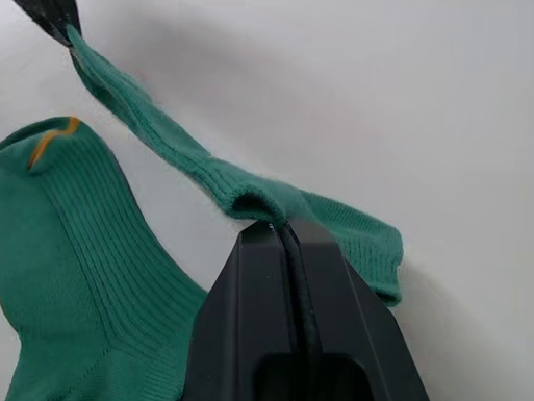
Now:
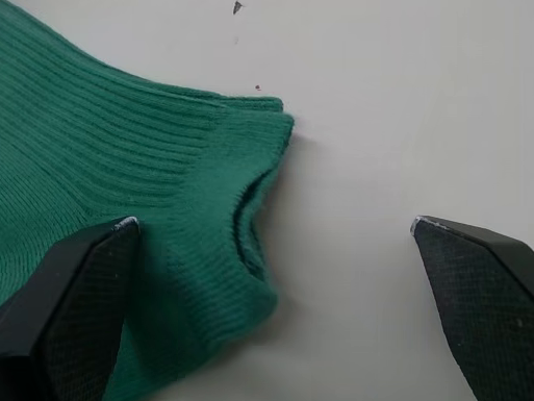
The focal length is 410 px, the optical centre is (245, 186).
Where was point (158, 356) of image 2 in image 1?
out of view
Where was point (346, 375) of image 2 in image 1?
out of view
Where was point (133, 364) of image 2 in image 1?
out of view
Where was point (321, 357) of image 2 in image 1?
out of view
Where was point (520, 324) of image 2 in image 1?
on the gripper
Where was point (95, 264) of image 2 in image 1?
on the gripper
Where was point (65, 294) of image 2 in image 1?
on the gripper
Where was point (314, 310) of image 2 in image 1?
out of view
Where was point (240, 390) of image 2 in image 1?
out of view
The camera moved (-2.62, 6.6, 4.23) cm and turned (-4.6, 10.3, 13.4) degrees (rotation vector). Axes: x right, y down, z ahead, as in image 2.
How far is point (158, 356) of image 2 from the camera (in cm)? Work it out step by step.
In image 1: out of view, so can't triangulate
Depth ≈ 9.1 cm
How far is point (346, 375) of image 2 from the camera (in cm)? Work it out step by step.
In image 1: out of view, so can't triangulate
Depth ≈ 9.3 cm
